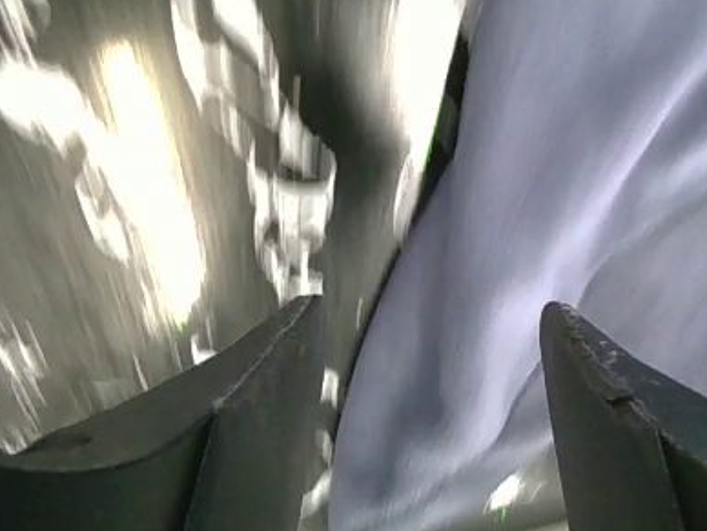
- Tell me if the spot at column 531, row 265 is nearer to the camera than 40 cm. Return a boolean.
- True
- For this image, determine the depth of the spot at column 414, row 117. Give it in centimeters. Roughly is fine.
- 22 cm.
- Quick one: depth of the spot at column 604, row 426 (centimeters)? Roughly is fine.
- Roughly 9 cm.
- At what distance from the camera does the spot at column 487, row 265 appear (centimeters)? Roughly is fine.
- Maybe 21 cm.
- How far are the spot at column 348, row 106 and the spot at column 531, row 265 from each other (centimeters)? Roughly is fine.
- 7 cm
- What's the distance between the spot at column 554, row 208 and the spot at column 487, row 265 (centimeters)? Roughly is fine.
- 3 cm
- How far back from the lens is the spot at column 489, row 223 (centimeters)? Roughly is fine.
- Maybe 21 cm.
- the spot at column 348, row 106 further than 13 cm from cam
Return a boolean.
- True
